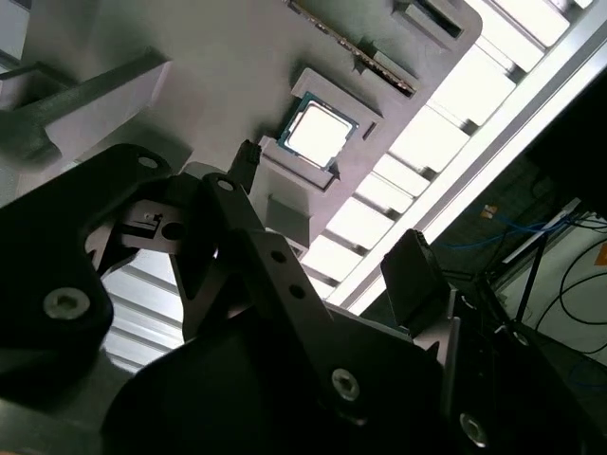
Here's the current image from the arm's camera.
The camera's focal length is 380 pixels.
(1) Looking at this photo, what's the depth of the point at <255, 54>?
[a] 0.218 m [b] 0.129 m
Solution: [a] 0.218 m
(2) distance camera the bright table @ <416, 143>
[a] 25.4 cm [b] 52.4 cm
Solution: [a] 25.4 cm
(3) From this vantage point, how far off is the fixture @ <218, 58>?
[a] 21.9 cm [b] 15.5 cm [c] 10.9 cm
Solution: [a] 21.9 cm
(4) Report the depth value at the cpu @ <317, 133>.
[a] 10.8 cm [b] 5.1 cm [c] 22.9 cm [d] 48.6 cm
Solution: [c] 22.9 cm
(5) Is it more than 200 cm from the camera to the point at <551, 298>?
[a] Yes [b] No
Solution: [b] No
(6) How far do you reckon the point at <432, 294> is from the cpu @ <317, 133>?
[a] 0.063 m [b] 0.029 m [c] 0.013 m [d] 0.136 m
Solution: [d] 0.136 m
